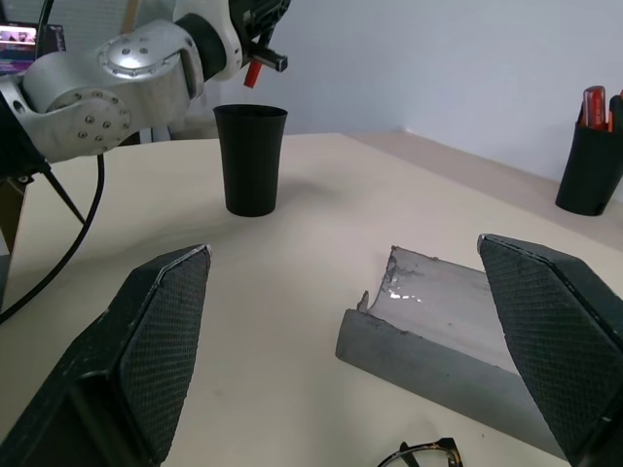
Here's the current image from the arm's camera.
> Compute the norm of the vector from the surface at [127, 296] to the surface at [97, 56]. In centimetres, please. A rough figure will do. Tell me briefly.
Estimated: 26 centimeters.
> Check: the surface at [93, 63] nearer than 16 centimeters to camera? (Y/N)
N
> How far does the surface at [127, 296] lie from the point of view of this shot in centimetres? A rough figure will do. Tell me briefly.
Roughly 7 centimeters from the viewpoint.
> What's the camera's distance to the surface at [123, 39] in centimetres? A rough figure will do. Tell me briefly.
Looks like 27 centimeters.
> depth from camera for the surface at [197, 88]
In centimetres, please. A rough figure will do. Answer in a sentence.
The camera is 30 centimeters from the surface at [197, 88].
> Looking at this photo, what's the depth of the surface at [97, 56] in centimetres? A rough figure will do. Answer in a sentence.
It's 26 centimeters away.
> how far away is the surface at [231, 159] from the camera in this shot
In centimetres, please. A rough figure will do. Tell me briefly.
Approximately 41 centimeters.
